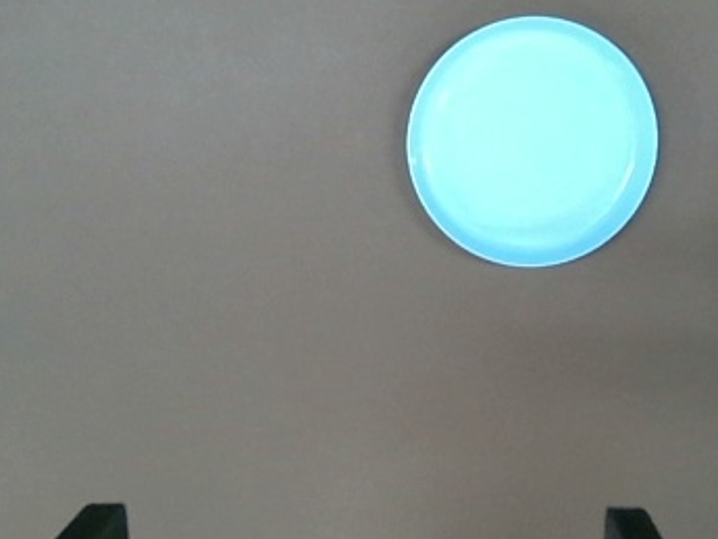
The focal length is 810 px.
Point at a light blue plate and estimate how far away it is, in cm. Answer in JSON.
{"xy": [531, 140], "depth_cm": 61.3}
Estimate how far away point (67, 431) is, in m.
0.68
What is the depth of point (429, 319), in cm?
64.5
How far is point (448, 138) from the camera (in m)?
0.62
